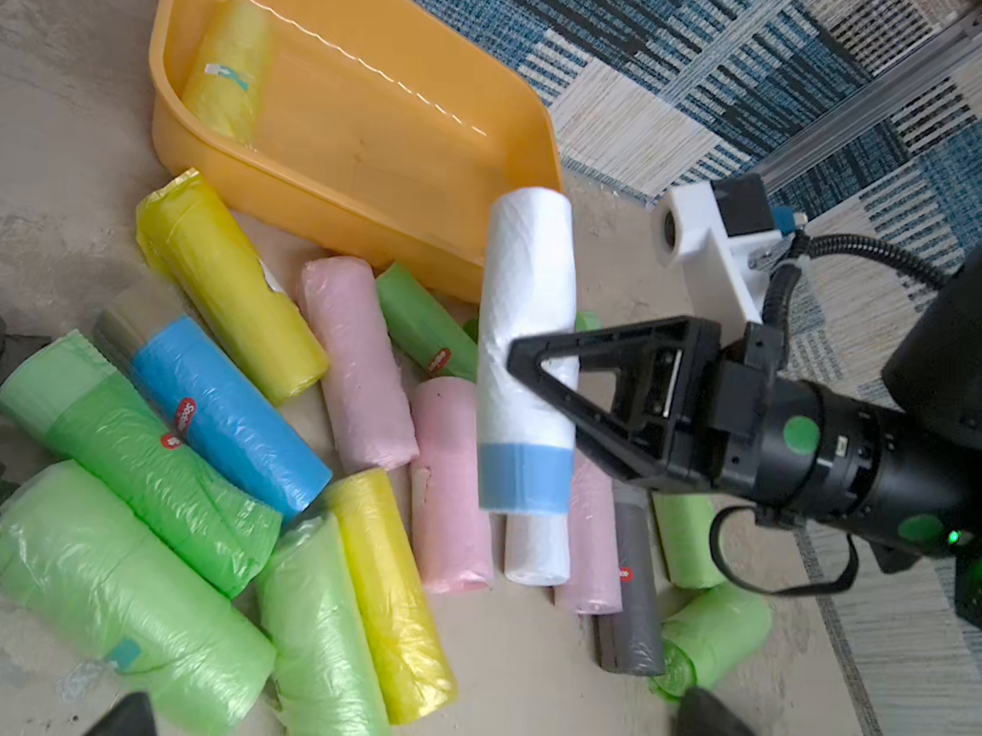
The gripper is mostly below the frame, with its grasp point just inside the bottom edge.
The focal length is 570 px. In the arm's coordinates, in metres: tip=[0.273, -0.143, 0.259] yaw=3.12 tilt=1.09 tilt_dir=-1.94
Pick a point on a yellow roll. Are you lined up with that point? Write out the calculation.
Yellow roll: pixel (193, 242)
Spot straight below the gripper: (143, 726)
Error right in the picture ≈ -0.031 m (measured in the arm's xy plane; from this camera angle, the point appears right of the landing spot)
Error up in the picture ≈ 0.230 m
Picture right, in the arm's axes = (cos(yaw), sin(yaw)) = (cos(3.12), sin(3.12)) = (-1.000, 0.022)
Picture up, in the arm's axes = (-sin(yaw), cos(yaw)) = (-0.022, -1.000)
Move = error right · picture right + error up · picture up = -0.031 · (-1.000, 0.022) + 0.230 · (-0.022, -1.000) = (0.026, -0.231) m
Goal = tip + move = (0.273, -0.143) + (0.026, -0.231) = (0.299, -0.374) m
Distance to move = √(0.026² + (-0.231)²) = 0.232 m
Lined up (within 0.02 m)? 0.232 ≥ 0.02, so no
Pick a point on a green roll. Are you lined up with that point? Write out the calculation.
Green roll: pixel (68, 550)
Spot straight below the gripper: (143, 726)
Error right in the picture ≈ -0.051 m
Error up in the picture ≈ 0.060 m
Picture right, in the arm's axes = (cos(yaw), sin(yaw)) = (cos(3.12), sin(3.12)) = (-1.000, 0.022)
Picture up, in the arm's axes = (-sin(yaw), cos(yaw)) = (-0.022, -1.000)
Move = error right · picture right + error up · picture up = -0.051 · (-1.000, 0.022) + 0.060 · (-0.022, -1.000) = (0.050, -0.061) m
Goal = tip + move = (0.273, -0.143) + (0.050, -0.061) = (0.323, -0.204) m
Distance to move = √(0.050² + (-0.061)²) = 0.079 m
Lined up (within 0.02 m)? 0.079 ≥ 0.02, so no
